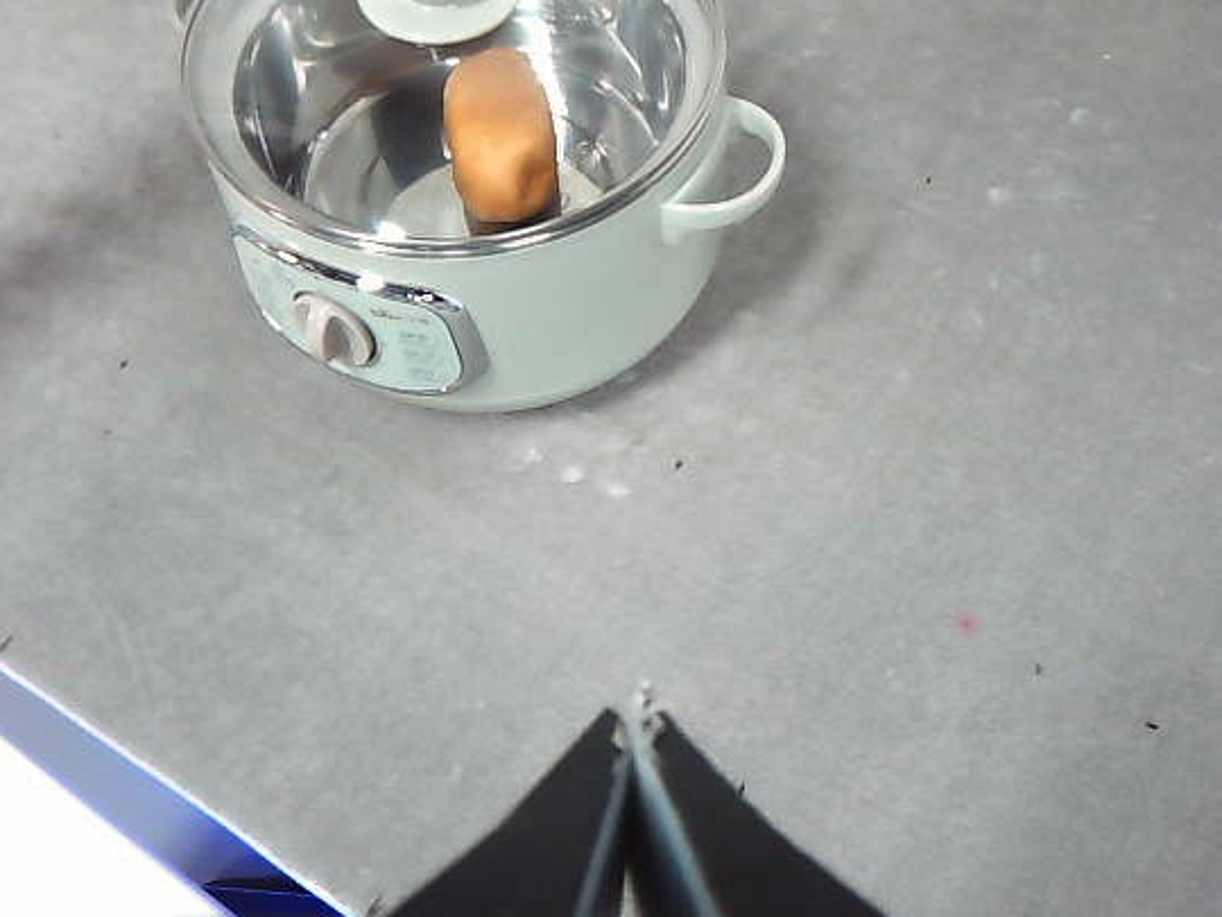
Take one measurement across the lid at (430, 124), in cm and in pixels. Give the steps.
Physical size ≈ 21.8 cm
Opposite edges: (198, 124), (702, 124)
Apparent size = 702 − 198 = 504 px
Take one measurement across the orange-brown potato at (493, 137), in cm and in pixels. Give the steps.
Physical size ≈ 4.9 cm
Opposite edges: (448, 146), (550, 126)
Apparent size = √((550 − 448)² + (146 − 126)²) = 104 px
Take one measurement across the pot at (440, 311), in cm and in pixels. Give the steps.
Physical size ≈ 23.0 cm
Opposite edges: (225, 202), (766, 202)
Apparent size = 766 − 225 = 541 px
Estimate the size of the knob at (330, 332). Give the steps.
Physical size ≈ 3.9 cm
Opposite edges: (295, 309), (372, 361)
Apparent size = √((372 − 295)² + (361 − 309)²) = 93 px
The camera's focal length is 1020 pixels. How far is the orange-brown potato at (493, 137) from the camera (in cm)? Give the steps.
Depth = focal length × physical size ÷ apparent size = 1020 × 4.9 ÷ 104 = 48.1 cm
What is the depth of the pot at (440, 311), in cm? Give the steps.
Depth = focal length × physical size ÷ apparent size = 1020 × 23.0 ÷ 541 = 43.4 cm
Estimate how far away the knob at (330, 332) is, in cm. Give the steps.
Depth = focal length × physical size ÷ apparent size = 1020 × 3.9 ÷ 93 = 42.8 cm
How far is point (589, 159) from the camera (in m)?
0.56
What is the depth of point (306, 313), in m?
0.45
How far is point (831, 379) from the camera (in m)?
0.54
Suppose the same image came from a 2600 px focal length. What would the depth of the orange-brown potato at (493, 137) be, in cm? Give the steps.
Depth = focal length × physical size ÷ apparent size = 2600 × 4.9 ÷ 104 = 122.5 cm
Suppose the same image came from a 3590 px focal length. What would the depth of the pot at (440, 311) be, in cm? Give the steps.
Depth = focal length × physical size ÷ apparent size = 3590 × 23.0 ÷ 541 = 152.6 cm
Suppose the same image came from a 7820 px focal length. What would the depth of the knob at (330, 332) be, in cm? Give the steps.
Depth = focal length × physical size ÷ apparent size = 7820 × 3.9 ÷ 93 = 327.9 cm
